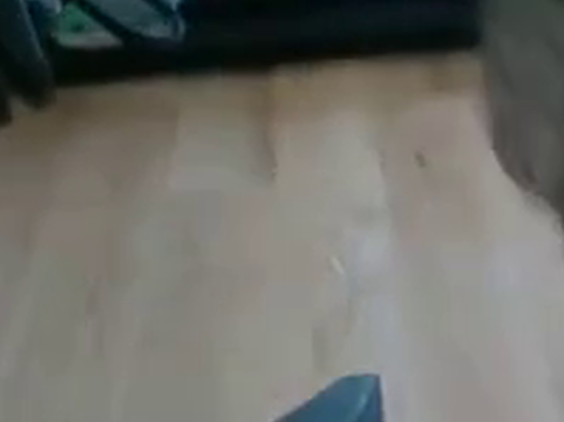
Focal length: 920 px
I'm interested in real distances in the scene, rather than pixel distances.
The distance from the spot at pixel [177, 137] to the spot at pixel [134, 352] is 5in.
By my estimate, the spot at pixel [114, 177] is 16in from the camera.
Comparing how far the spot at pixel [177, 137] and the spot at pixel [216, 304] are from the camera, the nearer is the spot at pixel [216, 304].
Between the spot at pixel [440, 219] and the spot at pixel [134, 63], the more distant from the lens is the spot at pixel [134, 63].
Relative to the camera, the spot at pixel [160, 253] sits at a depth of 14in.
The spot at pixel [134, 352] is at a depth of 12in.
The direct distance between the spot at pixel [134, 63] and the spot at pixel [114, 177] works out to 4in.
